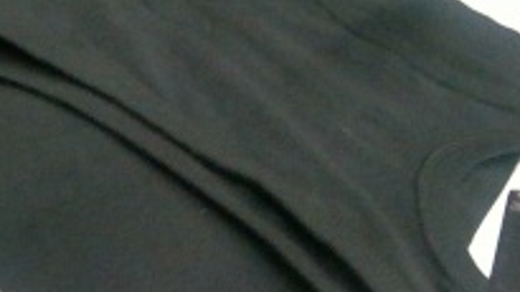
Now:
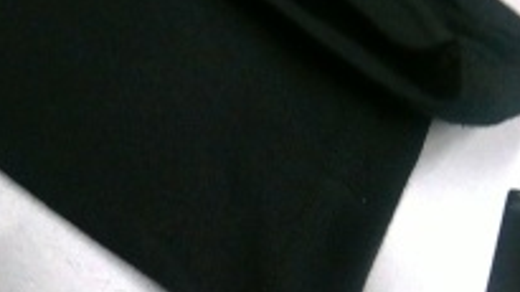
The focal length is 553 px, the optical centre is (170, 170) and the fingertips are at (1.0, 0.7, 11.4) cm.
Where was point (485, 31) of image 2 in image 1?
out of view
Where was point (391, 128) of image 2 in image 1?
out of view
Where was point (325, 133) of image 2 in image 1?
out of view
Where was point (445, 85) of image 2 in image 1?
out of view
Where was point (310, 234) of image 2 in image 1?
out of view
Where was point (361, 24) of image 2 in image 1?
[362, 290]
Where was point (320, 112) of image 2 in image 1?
out of view
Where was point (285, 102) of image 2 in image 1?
out of view
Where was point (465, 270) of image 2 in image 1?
out of view
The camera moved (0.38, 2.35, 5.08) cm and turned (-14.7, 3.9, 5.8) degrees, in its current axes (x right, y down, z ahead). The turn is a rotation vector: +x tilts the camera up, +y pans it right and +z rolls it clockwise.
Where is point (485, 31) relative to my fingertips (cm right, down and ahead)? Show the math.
In image 1: out of view, so can't triangulate
Estimated depth ≈ 15.1 cm
Right of the camera = (x − centre x) × depth ÷ focal length = (485 − 170) × 15.1 ÷ 553 = 8.6 cm
Down from the camera = (y − centre y) × depth ÷ focal length = (31 − 170) × 15.1 ÷ 553 = -3.8 cm
Offset = (right, down, depth) − fingertips = (8.6, -3.8, 15.1) − (1.0, 0.7, 11.4) = (7.6, -4.5, 3.7) cm
Between the fingers? no
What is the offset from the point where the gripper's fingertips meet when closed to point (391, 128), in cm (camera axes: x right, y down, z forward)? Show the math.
In image 1: out of view, so can't triangulate
Estimated depth ≈ 14.4 cm
Right of the camera = (x − centre x) × depth ÷ focal length = (391 − 170) × 14.4 ÷ 553 = 5.8 cm
Down from the camera = (y − centre y) × depth ÷ focal length = (128 − 170) × 14.4 ÷ 553 = -1.1 cm
Offset = (right, down, depth) − fingertips = (5.8, -1.1, 14.4) − (1.0, 0.7, 11.4) = (4.8, -1.8, 3.0) cm
Between the fingers? no
